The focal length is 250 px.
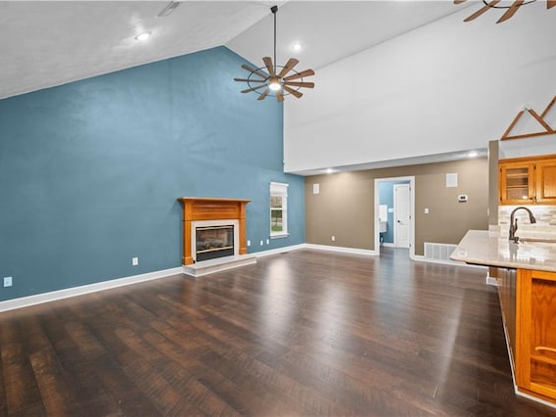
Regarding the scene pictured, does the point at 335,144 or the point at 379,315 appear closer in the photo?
the point at 379,315

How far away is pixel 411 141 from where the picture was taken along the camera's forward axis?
5.54 m

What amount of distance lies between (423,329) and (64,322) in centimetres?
406

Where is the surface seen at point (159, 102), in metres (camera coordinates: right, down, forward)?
(-2.32, -2.07, 4.83)

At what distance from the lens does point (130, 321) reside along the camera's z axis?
9.55 ft

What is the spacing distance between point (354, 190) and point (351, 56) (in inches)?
140

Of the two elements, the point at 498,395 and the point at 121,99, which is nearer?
the point at 498,395

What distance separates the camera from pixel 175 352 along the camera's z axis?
7.45 ft

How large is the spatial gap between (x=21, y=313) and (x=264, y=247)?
492 centimetres

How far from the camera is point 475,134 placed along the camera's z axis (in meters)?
4.81

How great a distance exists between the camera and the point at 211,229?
5712mm

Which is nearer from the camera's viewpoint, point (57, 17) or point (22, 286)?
point (57, 17)

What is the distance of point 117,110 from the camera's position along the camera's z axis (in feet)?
14.0

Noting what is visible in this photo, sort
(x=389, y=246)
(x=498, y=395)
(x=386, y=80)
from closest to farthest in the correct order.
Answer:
(x=498, y=395), (x=386, y=80), (x=389, y=246)

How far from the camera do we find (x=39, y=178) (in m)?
3.47

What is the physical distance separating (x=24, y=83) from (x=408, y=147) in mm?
6507

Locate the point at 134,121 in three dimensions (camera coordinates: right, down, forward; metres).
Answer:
(-2.60, -1.57, 4.48)

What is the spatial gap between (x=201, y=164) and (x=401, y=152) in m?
4.53

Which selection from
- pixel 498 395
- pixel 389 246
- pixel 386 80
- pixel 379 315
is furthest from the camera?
pixel 389 246

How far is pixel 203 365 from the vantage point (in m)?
2.08

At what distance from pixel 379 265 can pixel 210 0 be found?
222 inches

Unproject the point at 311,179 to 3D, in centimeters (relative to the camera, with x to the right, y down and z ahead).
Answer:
(114, -98, 848)

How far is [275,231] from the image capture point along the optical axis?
7.62m
